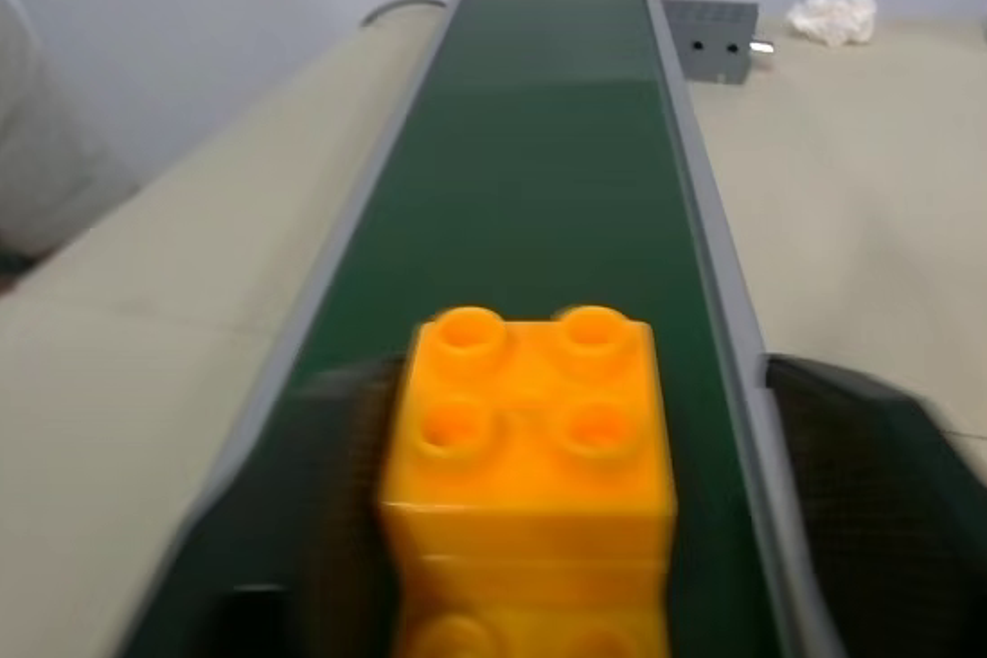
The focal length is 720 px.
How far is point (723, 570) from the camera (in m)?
0.09
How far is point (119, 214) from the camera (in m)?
0.35
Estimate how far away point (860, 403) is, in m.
0.08
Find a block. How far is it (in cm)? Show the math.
Location: (531, 479)
Opposite edges: (385, 525), (673, 525)
Apparent span = 673 − 385 = 288 px
True span ≈ 3.2 cm
Distance = focal length × true span / apparent span = 720 × 3.2 / 288 = 8.0 cm
